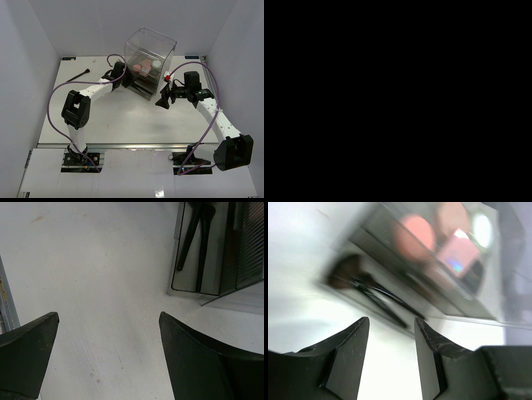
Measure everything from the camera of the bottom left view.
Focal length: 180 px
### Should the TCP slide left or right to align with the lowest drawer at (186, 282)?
right

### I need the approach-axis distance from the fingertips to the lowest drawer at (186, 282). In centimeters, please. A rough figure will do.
15

